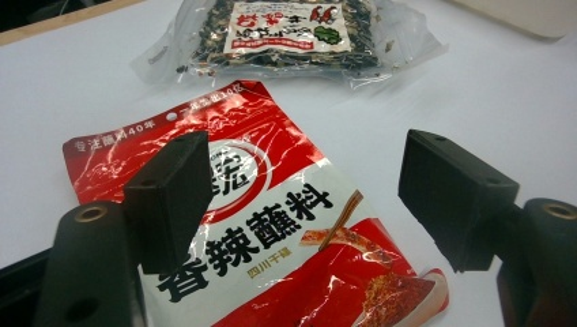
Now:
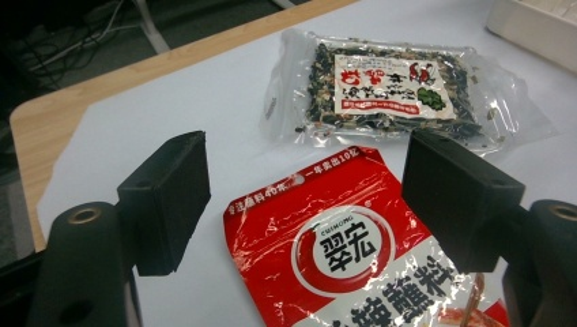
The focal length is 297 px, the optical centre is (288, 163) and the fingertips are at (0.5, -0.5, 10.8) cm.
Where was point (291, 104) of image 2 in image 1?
[178, 47]
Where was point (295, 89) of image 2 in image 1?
[186, 34]
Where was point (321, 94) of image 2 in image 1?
[213, 37]
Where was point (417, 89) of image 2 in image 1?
[314, 27]
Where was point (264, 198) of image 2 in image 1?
[127, 135]
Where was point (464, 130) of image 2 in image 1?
[357, 60]
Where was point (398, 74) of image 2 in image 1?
[297, 15]
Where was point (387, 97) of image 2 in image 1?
[281, 35]
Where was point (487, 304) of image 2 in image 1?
[355, 221]
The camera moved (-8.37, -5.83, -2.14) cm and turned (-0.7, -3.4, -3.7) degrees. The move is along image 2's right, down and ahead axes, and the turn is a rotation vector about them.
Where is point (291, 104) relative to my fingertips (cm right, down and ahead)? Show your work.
Match in image 1: (178, 47)
Lens distortion: small
Without the rotation = (178, 47) rotated by (0.7, 3.4, 3.7) degrees = (205, 39)
Parallax in x = 205 − 291 = -86 px
Pixels from centre = 205 − 288 = -83 px
Depth = (focal length × move right − pixels from centre × move ahead) ÷ parallax = (297 × (-8.37) − (-83) × (-2.14)) ÷ (-86) = (-2485.89 − 177.62) ÷ (-86) = -2663.51 ÷ (-86) = 31.0 cm
Right of the camera = (x − centre x) × depth ÷ focal length = (291 − 288) × 31.0 ÷ 297 = 0.3 cm
Down from the camera = (y − centre y) × depth ÷ focal length = (104 − 163) × 31.0 ÷ 297 = -6.2 cm
Offset = (right, down, depth) − fingertips = (0.3, -6.2, 31.0) − (0.5, -0.5, 10.8) = (-0.2, -5.7, 20.2) cm
Between the fingers? no
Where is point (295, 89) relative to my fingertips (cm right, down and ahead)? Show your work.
Match in image 1: (186, 34)
Lens distortion: small
Without the rotation = (186, 34) rotated by (0.7, 3.4, 3.7) degrees = (213, 26)
Parallax in x = 213 − 295 = -82 px
Pixels from centre = 213 − 288 = -75 px
Depth = (focal length × move right − pixels from centre × move ahead) ÷ parallax = (297 × (-8.37) − (-75) × (-2.14)) ÷ (-82) = (-2485.89 − 160.5) ÷ (-82) = -2646.39 ÷ (-82) = 32.3 cm
Right of the camera = (x − centre x) × depth ÷ focal length = (295 − 288) × 32.3 ÷ 297 = 0.8 cm
Down from the camera = (y − centre y) × depth ÷ focal length = (89 − 163) × 32.3 ÷ 297 = -8.0 cm
Offset = (right, down, depth) − fingertips = (0.8, -8.0, 32.3) − (0.5, -0.5, 10.8) = (0.3, -7.5, 21.5) cm
Between the fingers? no
